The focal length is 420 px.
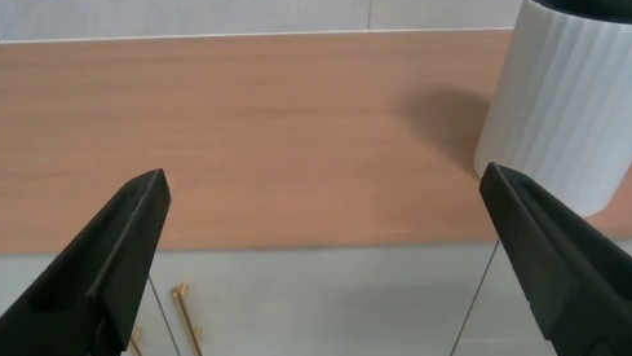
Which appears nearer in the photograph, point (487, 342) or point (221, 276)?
point (221, 276)

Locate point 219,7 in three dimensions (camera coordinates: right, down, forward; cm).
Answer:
(-20.1, -35.1, 86.9)

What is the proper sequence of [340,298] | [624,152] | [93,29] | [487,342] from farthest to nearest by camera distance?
[93,29]
[487,342]
[340,298]
[624,152]

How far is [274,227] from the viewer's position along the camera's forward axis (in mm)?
436

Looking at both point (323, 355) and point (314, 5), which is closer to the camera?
point (323, 355)

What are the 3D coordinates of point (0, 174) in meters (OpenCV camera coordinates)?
(-0.395, -0.005, 0.498)

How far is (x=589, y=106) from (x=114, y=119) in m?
0.589

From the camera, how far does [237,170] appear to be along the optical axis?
515 mm

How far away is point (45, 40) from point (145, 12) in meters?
0.231

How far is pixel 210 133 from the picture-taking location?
58.0cm

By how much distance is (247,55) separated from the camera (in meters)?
0.819

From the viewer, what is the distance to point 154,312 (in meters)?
0.513

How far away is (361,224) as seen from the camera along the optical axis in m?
0.444

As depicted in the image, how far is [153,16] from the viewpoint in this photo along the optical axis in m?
0.865

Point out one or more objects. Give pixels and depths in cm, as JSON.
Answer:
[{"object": "holder", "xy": [588, 91], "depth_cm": 38.4}]

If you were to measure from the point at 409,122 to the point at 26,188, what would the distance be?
50.9 centimetres

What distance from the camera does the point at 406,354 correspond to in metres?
0.633

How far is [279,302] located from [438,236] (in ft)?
0.690
